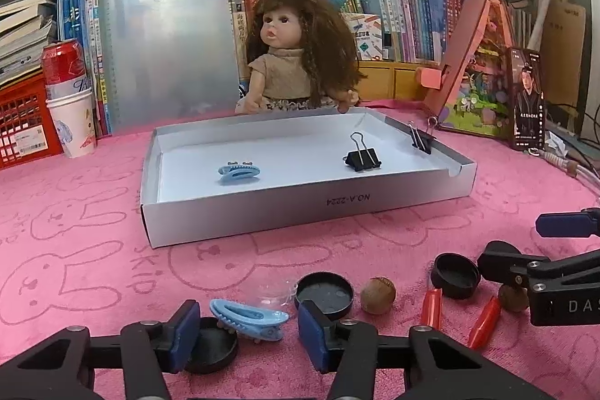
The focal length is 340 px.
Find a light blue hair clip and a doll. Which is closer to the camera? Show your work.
Light blue hair clip: at (247, 319), depth ≈ 15.4 cm
Doll: at (299, 59), depth ≈ 46.5 cm
Compare the depths: 15.4 < 46.5
Answer: light blue hair clip
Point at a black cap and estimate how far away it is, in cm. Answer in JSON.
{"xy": [210, 347], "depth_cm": 15.4}
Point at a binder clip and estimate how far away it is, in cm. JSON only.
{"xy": [362, 158], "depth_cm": 33.5}
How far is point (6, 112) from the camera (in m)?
0.440
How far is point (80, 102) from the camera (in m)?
0.433
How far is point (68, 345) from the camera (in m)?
0.081
